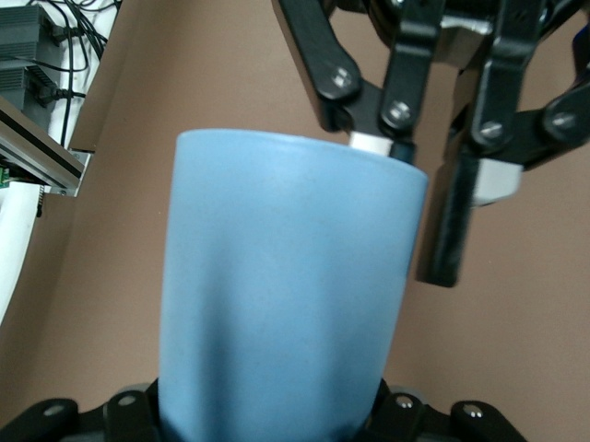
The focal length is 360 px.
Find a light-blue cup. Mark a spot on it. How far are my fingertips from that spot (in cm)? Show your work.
Where the fingertips would meet: pixel (275, 359), depth ≈ 16.4 cm
Light-blue cup: pixel (289, 243), depth ≈ 7.9 cm
Forward = object depth - fingertip depth = 7.9 - 16.4 = -8.5 cm
Right of the fingertips ≈ 0.9 cm
Down from the fingertips ≈ -5.8 cm
Total distance = √(forward² + right² + down²) = √((-8.5)² + 0.9² + (-5.8)²) = 10.3 cm
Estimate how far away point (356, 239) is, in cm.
8.2
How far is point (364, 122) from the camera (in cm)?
10.3
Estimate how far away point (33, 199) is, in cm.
51.2
